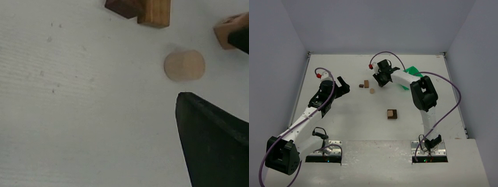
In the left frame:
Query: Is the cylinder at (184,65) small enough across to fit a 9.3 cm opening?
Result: yes
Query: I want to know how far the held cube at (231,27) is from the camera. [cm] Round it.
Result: 37
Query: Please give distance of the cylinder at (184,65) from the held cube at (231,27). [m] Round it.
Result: 0.09
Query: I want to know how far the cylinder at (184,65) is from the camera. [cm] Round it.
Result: 33
